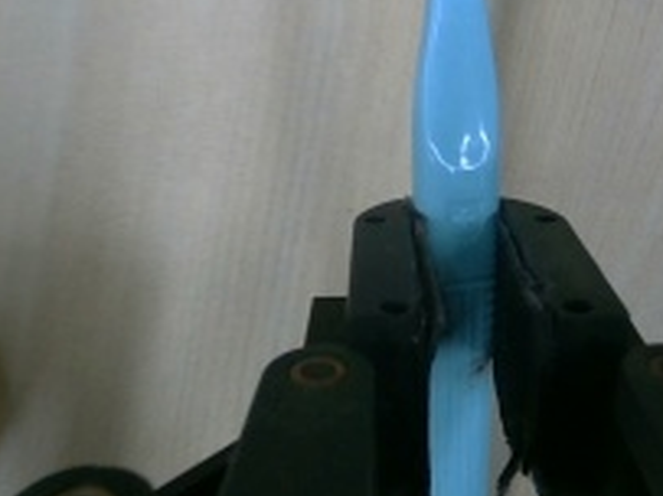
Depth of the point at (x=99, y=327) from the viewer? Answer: Roughly 6.0 inches
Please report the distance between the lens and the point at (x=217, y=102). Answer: Roughly 5.6 inches
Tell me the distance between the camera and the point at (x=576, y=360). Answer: Roughly 2.7 inches
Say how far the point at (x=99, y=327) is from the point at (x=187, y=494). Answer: Roughly 3.7 inches
